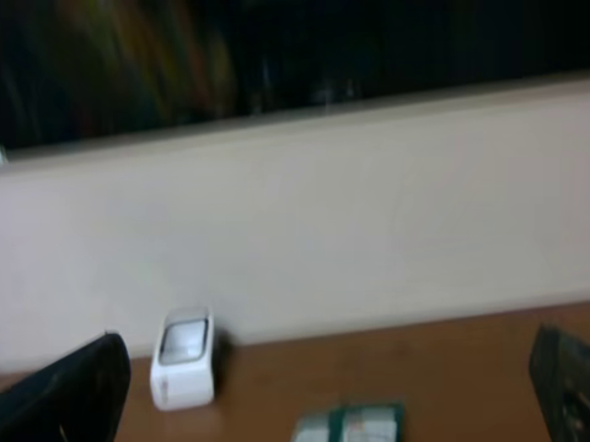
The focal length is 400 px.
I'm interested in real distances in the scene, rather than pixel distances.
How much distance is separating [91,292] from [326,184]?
459mm

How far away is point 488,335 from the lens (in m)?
0.634

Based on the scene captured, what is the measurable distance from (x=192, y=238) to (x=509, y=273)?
0.554 meters

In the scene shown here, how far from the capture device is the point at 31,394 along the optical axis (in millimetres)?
69

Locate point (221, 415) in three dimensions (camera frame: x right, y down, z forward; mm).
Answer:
(-103, 277, 573)

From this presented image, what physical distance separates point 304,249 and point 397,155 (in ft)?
0.726

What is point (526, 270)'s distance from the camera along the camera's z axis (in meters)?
0.672

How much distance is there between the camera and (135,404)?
62.9cm

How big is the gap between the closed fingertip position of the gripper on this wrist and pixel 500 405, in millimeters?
520

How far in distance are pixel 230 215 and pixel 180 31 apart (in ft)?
1.022

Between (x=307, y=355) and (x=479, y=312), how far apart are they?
0.319 m

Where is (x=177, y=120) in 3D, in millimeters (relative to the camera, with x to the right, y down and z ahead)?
(-200, -172, 698)

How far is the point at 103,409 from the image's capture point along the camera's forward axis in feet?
0.289

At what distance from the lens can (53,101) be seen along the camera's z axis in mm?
700

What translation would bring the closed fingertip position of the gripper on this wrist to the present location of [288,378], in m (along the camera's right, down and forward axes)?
(-0.016, 0.212, 0.529)

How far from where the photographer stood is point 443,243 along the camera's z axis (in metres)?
0.668

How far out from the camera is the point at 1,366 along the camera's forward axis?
784 mm

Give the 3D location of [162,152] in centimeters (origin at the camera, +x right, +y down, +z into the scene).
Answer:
(-21.0, -10.9, 65.3)

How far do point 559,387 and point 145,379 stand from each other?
71.9 centimetres

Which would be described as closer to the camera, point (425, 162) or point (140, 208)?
point (425, 162)

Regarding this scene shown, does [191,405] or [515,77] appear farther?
[515,77]

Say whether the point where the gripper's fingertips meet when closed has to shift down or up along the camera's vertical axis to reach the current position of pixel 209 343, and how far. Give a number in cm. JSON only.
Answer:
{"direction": "down", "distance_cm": 15.3}

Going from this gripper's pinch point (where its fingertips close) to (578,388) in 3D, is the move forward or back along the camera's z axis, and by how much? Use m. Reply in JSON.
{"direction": "back", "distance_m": 0.020}

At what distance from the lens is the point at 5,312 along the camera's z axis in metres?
0.751

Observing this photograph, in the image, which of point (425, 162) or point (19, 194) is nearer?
point (425, 162)
